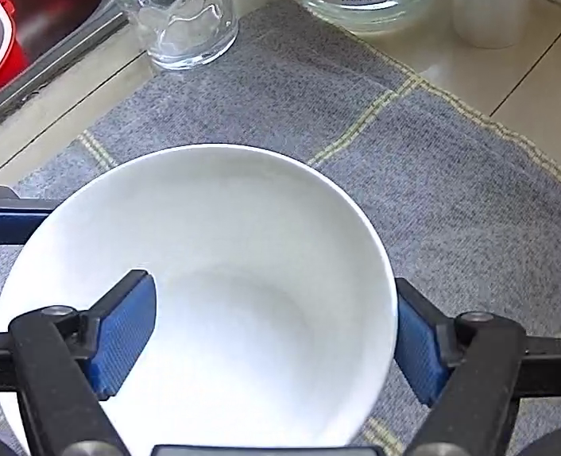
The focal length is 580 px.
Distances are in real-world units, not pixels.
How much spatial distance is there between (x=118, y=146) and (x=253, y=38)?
0.355 ft

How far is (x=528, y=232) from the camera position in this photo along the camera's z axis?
25.4 cm

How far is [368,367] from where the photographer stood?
126 millimetres

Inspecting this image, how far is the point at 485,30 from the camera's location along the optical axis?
312 millimetres

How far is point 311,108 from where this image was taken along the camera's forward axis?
0.31 metres

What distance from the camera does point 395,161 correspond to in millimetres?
291

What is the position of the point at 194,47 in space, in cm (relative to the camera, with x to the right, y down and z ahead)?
(-5.1, -10.6, 33.6)

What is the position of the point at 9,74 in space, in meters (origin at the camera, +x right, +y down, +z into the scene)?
(-0.206, -0.112, 0.406)

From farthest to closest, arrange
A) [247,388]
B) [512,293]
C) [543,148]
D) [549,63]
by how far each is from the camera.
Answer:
[549,63] > [543,148] > [512,293] > [247,388]

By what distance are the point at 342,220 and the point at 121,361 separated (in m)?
0.06

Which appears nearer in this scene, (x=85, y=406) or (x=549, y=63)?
(x=85, y=406)

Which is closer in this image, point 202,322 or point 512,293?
point 202,322

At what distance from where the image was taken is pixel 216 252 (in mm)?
162

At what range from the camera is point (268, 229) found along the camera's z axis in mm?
157

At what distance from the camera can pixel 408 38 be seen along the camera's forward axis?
0.34 meters

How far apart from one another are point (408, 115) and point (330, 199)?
0.550ft

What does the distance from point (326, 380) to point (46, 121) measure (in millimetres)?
289

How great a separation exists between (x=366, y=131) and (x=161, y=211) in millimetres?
167

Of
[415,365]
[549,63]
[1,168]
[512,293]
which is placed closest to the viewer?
[415,365]

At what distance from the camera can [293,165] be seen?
5.93 inches

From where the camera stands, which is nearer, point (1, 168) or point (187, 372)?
point (187, 372)

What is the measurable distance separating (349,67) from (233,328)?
0.21 meters

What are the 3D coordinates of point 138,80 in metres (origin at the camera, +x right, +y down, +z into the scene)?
(-0.089, -0.092, 0.357)
